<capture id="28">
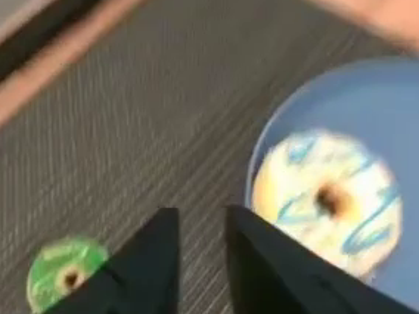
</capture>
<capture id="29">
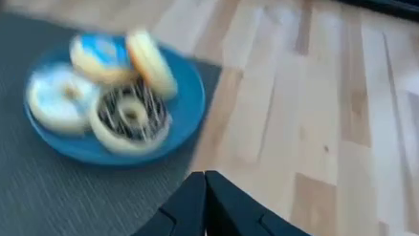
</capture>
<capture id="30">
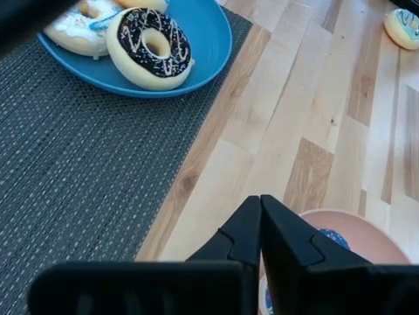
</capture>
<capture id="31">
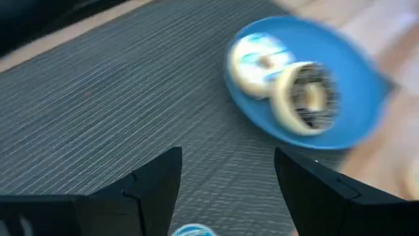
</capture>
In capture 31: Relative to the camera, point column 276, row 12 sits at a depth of 356 millimeters.
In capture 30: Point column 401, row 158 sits 359 millimeters from the camera.
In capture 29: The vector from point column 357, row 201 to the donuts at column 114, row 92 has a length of 279 millimeters.
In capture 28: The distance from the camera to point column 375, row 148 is 312 millimeters.
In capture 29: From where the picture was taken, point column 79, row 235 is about 259 millimeters away.
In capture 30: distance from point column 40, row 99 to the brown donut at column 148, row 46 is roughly 108 millimeters
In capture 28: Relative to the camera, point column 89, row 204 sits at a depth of 300 millimeters.
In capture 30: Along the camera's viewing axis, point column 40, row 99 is 269 millimeters out.
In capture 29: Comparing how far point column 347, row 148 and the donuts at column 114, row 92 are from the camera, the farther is point column 347, row 148.
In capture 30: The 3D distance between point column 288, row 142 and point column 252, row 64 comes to 116 millimeters.
